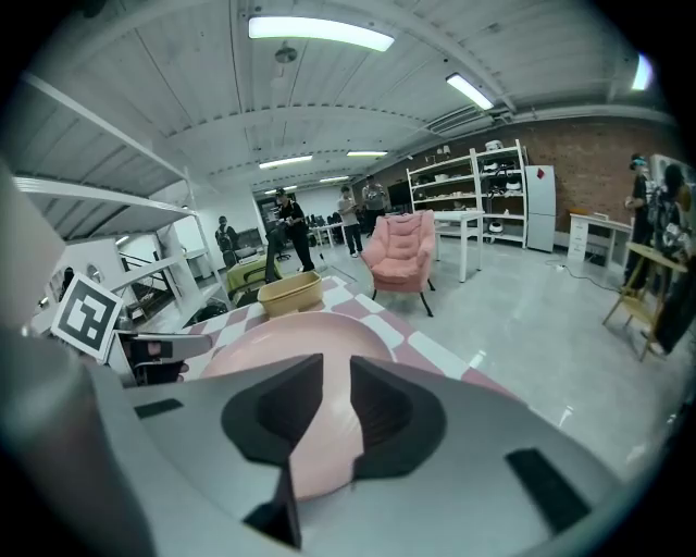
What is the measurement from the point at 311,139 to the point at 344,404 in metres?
4.417

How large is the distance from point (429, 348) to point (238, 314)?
47.3cm

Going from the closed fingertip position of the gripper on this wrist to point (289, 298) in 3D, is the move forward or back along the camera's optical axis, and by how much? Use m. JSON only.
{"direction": "forward", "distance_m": 0.263}

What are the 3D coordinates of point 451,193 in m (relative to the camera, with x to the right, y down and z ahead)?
(2.840, -2.130, 3.367)

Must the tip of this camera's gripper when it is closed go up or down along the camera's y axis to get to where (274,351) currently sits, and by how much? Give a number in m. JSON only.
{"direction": "down", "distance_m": 0.067}

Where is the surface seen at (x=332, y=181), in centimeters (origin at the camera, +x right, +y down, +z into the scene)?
(-23.8, -365.5, 566.3)

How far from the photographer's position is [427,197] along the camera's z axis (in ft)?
12.907

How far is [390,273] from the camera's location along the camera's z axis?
1336 mm

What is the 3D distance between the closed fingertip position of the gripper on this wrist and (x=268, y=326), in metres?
0.193

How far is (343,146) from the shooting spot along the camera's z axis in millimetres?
3733

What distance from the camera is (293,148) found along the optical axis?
3.266 m

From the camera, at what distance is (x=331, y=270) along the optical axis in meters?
3.142

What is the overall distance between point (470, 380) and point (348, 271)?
9.100ft

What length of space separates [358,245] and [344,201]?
1.027 m

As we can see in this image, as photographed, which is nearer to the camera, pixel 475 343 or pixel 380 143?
pixel 475 343

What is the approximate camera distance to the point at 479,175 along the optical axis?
242.6cm

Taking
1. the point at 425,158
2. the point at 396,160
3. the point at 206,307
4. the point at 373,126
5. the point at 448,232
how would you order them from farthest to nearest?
the point at 396,160
the point at 425,158
the point at 373,126
the point at 448,232
the point at 206,307

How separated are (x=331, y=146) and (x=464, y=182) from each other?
3442mm

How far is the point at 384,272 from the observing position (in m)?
1.368

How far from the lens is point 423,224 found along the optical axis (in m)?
1.509

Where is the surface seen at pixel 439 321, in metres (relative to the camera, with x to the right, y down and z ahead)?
(0.886, 0.381, 1.278)

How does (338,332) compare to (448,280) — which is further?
(448,280)

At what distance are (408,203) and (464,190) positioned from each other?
1.819m

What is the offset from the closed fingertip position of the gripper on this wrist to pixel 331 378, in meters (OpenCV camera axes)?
(-0.003, 0.076, 0.086)

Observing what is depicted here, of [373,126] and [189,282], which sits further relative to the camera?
[373,126]

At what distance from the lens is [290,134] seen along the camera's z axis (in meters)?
2.610

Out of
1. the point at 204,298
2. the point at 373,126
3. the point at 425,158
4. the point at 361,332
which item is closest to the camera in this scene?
the point at 361,332
